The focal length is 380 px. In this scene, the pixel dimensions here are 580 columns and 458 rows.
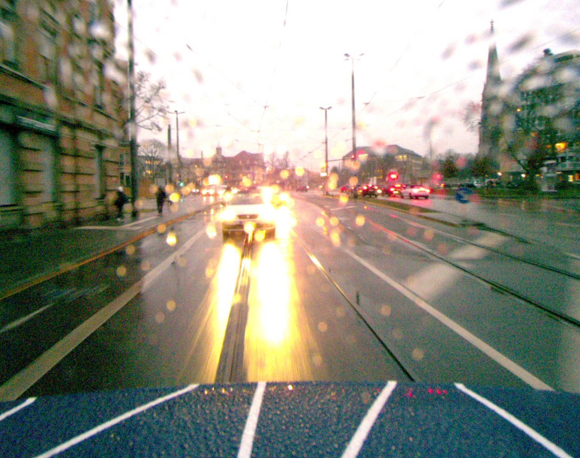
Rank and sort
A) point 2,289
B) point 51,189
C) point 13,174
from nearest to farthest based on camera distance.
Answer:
1. point 2,289
2. point 13,174
3. point 51,189

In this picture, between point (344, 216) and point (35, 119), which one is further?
point (344, 216)

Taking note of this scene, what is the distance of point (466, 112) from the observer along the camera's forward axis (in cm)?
6891

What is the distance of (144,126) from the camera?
26.0m

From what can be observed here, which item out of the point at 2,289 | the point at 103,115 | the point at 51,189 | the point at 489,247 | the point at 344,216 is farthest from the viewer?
the point at 344,216

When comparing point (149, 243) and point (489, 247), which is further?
point (149, 243)

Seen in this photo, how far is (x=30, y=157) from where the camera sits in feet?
36.7

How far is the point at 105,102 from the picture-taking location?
53.5 ft

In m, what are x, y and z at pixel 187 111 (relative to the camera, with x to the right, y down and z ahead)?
(-16.83, -19.08, 59.88)

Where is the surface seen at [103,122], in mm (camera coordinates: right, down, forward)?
(-8303, -4730, 16106)

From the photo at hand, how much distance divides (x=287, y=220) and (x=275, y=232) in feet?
14.4

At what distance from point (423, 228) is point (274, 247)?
6451 mm

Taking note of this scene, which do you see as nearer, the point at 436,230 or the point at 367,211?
the point at 436,230

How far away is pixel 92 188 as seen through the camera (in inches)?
598

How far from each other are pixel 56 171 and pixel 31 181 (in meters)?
1.88

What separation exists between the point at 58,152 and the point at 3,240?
411cm

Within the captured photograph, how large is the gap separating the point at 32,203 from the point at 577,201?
1398 inches

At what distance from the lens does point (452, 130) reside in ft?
45.2

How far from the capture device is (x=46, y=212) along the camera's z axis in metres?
12.3

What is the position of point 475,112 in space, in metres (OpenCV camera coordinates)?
(33.57, -21.44, 70.91)

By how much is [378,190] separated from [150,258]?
37.8 metres

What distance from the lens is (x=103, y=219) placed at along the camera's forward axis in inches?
658

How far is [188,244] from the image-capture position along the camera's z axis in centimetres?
1152
